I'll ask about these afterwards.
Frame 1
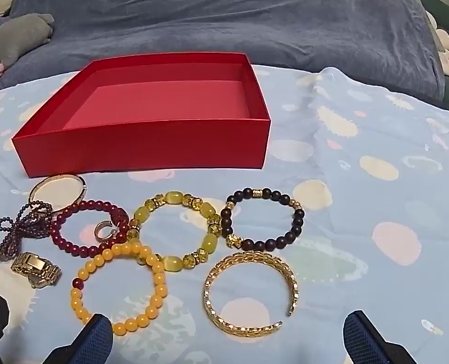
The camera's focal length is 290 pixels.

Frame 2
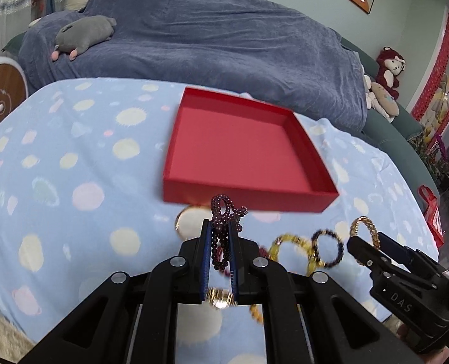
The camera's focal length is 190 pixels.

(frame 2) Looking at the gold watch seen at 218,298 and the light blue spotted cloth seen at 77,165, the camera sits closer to the gold watch.
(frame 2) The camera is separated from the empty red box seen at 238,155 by 320 millimeters.
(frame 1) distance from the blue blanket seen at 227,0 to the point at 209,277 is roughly 1291 millimeters
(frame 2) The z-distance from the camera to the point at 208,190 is 210 millimeters.
